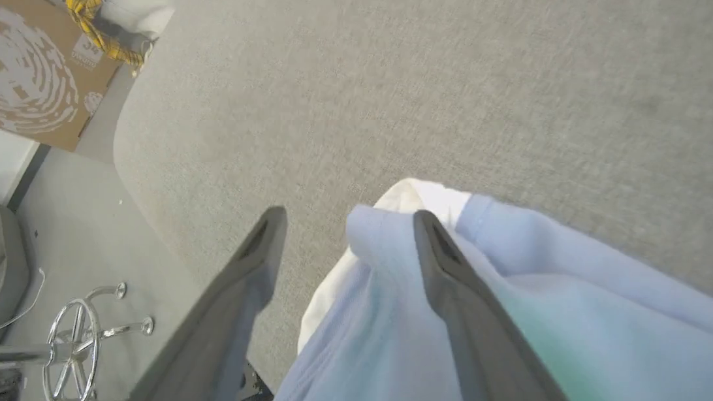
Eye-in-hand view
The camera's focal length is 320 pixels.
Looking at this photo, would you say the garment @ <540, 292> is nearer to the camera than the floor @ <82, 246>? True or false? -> true
